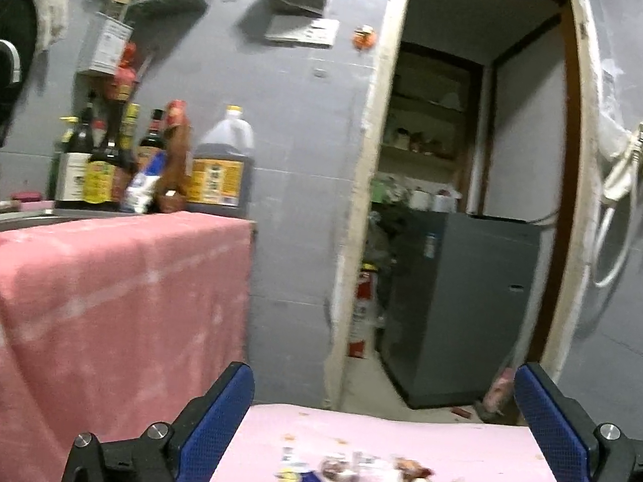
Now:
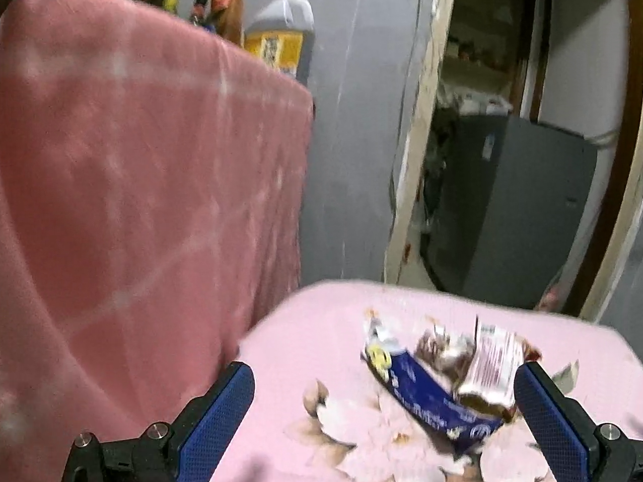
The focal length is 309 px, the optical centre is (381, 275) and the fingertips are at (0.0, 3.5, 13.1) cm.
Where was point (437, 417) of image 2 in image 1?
out of view
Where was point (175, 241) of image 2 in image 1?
[132, 396]
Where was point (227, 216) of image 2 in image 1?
[170, 367]
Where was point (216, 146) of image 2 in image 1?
[152, 323]
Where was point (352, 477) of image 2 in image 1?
out of view
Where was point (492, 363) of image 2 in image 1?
out of view
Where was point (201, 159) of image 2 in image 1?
[143, 337]
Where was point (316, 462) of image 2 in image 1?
out of view
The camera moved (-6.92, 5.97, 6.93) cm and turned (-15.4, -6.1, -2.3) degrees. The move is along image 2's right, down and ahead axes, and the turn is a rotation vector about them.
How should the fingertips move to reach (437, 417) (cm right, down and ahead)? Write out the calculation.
Same point in image 1: out of view, so can't triangulate
Depth by eye: about 18.7 cm
Right of the camera: about 3.7 cm
Down from the camera: about 9.4 cm
From the fingertips = (right, down, depth) - fingertips = (3.7, 9.4, 18.7) - (0.0, 3.5, 13.1) = (3.7, 5.9, 5.6) cm
Between the fingers? no
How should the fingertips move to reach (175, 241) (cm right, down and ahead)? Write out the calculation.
Same point in image 1: (132, 396)
Lens distortion: too large to triangulate
Depth by eye: about 15.2 cm
Right of the camera: about -12.1 cm
Down from the camera: about -2.0 cm
From the fingertips = (right, down, depth) - fingertips = (-12.1, -2.0, 15.2) - (0.0, 3.5, 13.1) = (-12.1, -5.5, 2.1) cm
Between the fingers? no
